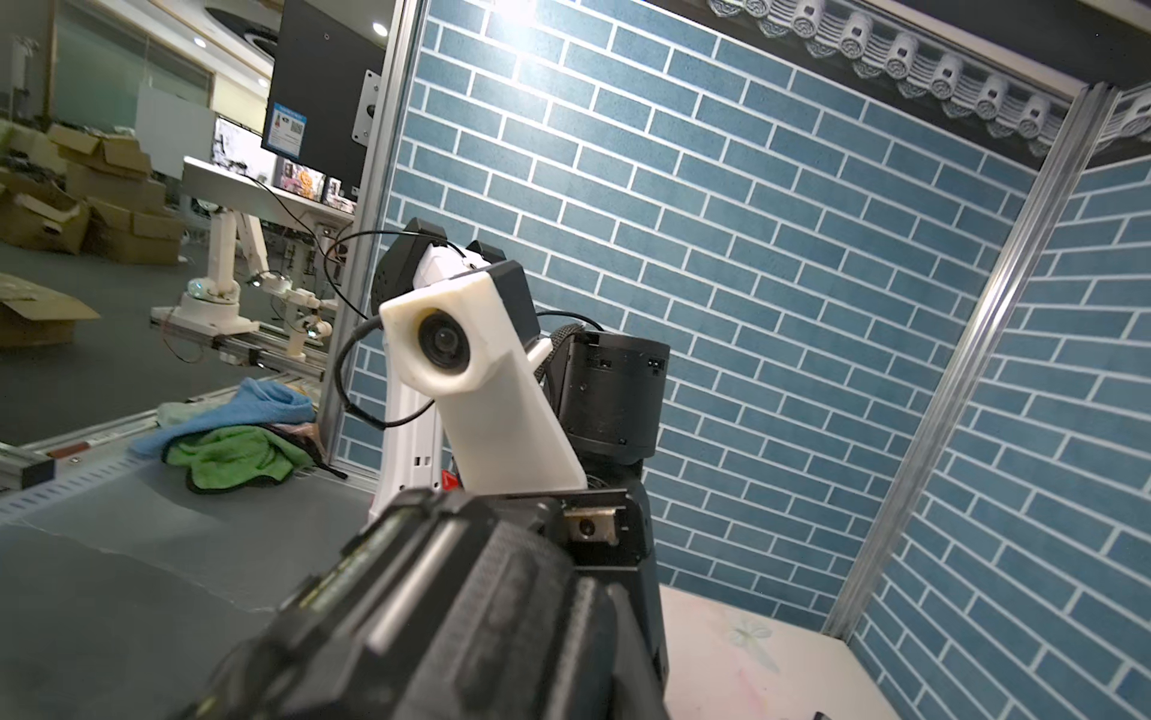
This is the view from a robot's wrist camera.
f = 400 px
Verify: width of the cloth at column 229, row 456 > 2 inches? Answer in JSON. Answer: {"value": true}
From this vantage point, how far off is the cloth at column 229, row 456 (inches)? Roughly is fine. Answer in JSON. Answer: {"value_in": 24}
